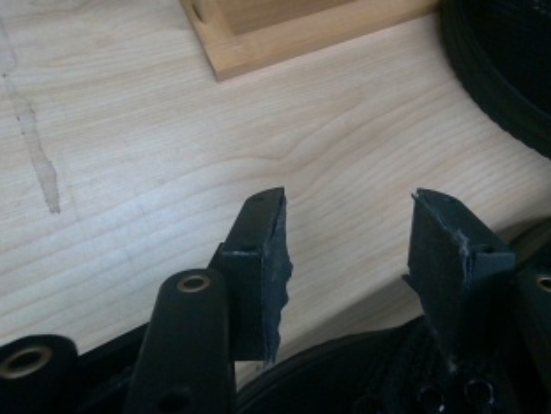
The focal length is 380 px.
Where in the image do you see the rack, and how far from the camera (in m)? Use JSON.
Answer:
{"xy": [294, 30], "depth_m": 0.238}

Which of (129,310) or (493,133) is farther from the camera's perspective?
(493,133)

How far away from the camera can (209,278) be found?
3.00 inches

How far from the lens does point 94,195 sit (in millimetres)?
211

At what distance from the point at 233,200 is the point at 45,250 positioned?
95mm

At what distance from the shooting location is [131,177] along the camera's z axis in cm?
21.5

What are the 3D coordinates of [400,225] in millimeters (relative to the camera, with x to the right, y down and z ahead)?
(69, 10, 208)

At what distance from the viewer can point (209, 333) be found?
62mm

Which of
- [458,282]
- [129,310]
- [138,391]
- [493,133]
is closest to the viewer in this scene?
[138,391]

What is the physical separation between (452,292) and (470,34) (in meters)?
0.21

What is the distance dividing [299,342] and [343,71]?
16.5 centimetres

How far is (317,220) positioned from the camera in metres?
0.21

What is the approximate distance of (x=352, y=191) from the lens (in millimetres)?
214

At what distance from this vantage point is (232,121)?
228 millimetres

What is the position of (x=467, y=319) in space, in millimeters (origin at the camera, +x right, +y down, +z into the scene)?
(39, 23, 74)

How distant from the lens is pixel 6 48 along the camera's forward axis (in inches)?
9.50

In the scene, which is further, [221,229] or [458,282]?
[221,229]

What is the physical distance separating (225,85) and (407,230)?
137 millimetres
